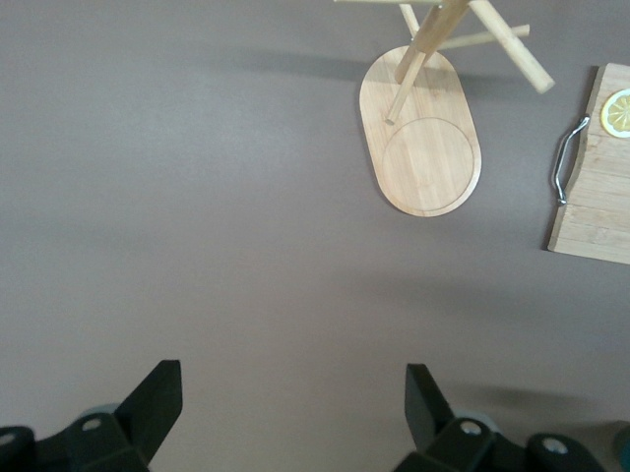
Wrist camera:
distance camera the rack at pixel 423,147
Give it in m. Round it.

From where the picture was taken, the rack at pixel 423,147 is about 0.50 m away.

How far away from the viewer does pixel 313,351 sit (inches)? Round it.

Measured from the camera, pixel 313,351 is 22 in away.

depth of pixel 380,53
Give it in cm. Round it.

Pixel 380,53 has a depth from the camera of 49 cm.

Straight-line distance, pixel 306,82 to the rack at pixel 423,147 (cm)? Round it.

The vector from pixel 306,82 to the rack at pixel 423,147 has a length of 18 cm.

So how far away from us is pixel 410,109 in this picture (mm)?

From where the picture was taken, pixel 410,109 is about 489 mm away.

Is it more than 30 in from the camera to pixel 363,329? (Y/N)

N.

